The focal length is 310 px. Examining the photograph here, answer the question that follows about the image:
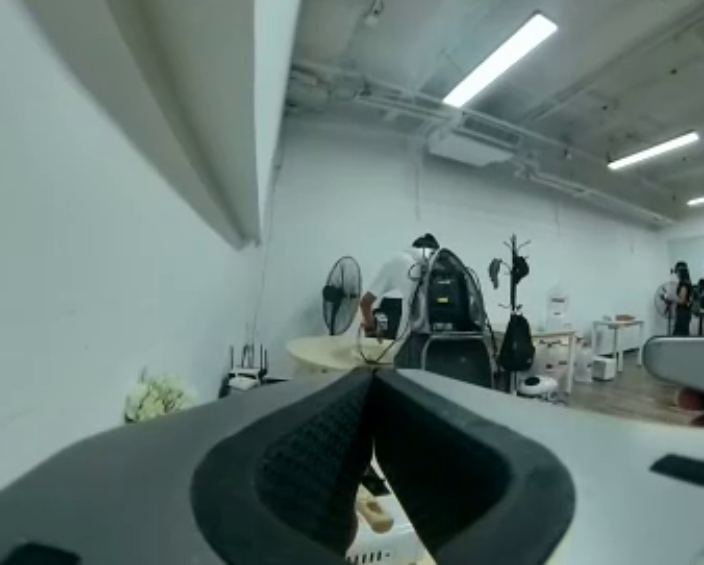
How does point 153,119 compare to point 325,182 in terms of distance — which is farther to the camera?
point 325,182

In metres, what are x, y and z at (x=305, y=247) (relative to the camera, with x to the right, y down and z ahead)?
(-0.505, -0.373, 3.342)

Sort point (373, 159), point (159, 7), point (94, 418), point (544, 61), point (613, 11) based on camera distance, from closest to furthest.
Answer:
1. point (159, 7)
2. point (94, 418)
3. point (613, 11)
4. point (544, 61)
5. point (373, 159)

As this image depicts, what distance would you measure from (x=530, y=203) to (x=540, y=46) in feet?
7.808

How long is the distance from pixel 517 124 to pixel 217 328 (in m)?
4.023

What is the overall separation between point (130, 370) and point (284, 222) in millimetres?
2896

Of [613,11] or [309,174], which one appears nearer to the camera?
[613,11]

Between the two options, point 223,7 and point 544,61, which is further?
point 544,61

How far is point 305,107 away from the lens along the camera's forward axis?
3.136 meters

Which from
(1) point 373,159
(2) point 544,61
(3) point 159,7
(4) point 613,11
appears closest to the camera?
(3) point 159,7

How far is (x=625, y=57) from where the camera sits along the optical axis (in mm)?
1904

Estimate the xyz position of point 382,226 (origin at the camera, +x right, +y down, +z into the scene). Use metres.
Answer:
(0.348, -0.642, 3.555)

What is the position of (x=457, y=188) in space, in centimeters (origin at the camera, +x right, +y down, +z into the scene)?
(136.5, -118.3, 379.1)

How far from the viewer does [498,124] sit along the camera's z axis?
9.379 ft

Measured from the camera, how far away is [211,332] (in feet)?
4.808

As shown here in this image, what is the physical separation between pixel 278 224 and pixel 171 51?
2961mm

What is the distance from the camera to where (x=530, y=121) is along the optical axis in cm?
328.1

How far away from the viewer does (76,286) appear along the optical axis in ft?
1.042

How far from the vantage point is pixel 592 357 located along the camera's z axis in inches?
137.48

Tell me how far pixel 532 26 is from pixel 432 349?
2.013 meters

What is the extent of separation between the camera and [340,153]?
11.213ft

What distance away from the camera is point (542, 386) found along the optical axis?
117.47 inches

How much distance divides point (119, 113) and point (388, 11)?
245.0 centimetres
